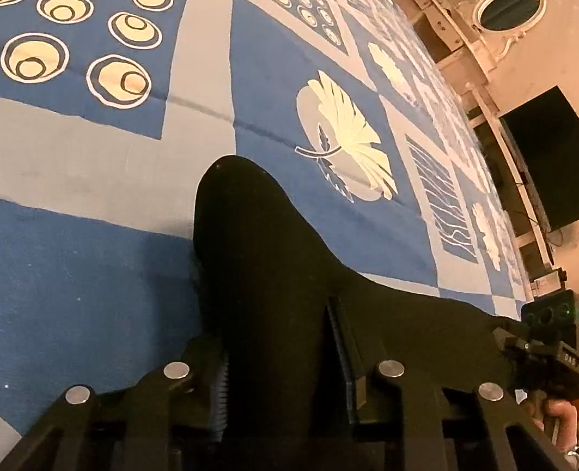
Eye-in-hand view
1. Can you tell how far the black TV at (560, 157) is from the camera?
Options: 13.1 inches | 27.2 inches | 56.5 inches
56.5 inches
2. What's the length of the vector from the spot at pixel (143, 50) to the black pants at (261, 250)?
Options: 5.2 inches | 2.5 inches
5.2 inches
3. Can you tell how far the black pants at (261, 250) is from the camera?
Options: 2.4 inches | 14.0 inches | 4.4 inches | 7.8 inches
4.4 inches
4. Estimate how far from the lens the spot at pixel (305, 34) is.
Options: 19.3 inches | 8.1 inches | 12.5 inches | 5.3 inches
12.5 inches
5. Between the spot at pixel (305, 34) and the black TV at (560, 157), what's the distance?
Options: 137.6 inches | 76.1 inches
76.1 inches
6. What depth does the camera see the spot at pixel (524, 244) at?
Options: 59.3 inches | 102.1 inches
59.3 inches
7. Is the spot at pixel (270, 345) nearer to the point the photo was taken from than the spot at pixel (148, 427)?
Options: Yes | No
No
8. The spot at pixel (506, 106) is how far from the camera?
Options: 569.7 inches | 292.1 inches | 149.8 inches | 76.8 inches
76.8 inches
